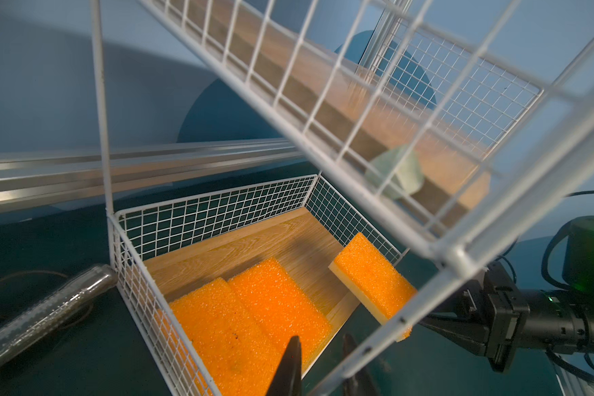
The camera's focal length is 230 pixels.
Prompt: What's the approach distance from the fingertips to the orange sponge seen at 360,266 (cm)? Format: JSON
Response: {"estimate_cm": 15.9}

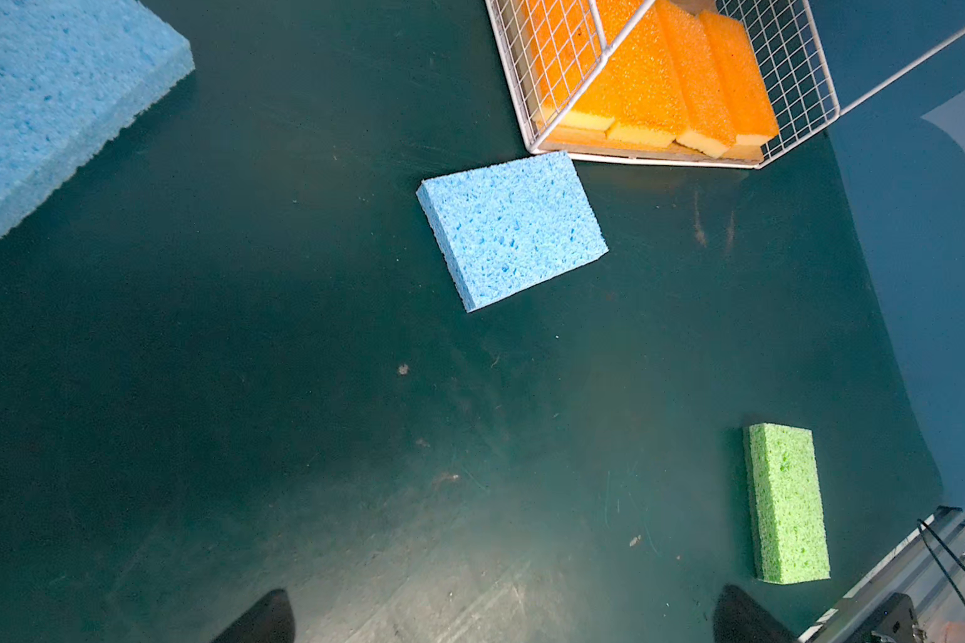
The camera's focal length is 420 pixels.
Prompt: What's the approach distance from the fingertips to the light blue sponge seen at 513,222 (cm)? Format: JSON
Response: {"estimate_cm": 20.5}

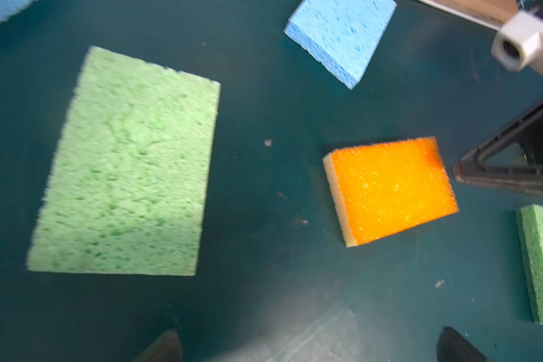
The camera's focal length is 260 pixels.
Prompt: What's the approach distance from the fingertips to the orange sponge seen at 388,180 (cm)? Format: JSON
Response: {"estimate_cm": 12.4}

